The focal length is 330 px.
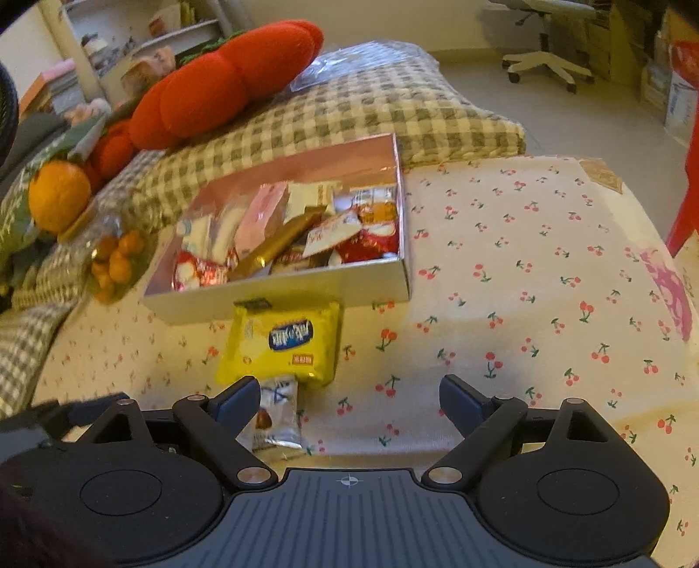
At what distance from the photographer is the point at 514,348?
196mm

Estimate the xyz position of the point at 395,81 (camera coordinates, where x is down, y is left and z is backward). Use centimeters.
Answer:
(-30.2, -6.1, -37.1)

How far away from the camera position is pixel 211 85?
0.335 m

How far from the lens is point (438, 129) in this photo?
0.333m

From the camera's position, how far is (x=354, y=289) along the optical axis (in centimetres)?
23.5

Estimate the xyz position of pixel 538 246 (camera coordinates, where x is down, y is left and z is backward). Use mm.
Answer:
(-47, -159, -240)

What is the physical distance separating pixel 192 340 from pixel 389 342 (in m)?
0.187

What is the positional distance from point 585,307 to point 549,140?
3.501 feet

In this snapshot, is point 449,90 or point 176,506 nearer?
point 176,506

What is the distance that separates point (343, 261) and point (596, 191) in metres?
0.279

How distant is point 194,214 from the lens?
1.093ft

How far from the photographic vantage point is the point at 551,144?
2.909 feet

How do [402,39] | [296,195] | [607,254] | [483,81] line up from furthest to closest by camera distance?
[402,39] > [483,81] > [296,195] > [607,254]

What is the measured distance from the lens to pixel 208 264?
0.287m

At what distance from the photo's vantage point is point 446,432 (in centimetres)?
17.7

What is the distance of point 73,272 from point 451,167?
0.580 meters

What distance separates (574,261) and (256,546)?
277 mm

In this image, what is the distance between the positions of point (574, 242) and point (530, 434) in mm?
227

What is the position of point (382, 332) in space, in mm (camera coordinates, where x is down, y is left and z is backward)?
(22, -23, -233)

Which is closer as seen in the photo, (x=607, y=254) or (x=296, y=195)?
(x=607, y=254)

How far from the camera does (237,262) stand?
0.293 meters

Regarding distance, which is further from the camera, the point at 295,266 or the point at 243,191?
the point at 243,191

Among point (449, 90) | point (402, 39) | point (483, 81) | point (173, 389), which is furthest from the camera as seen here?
point (402, 39)
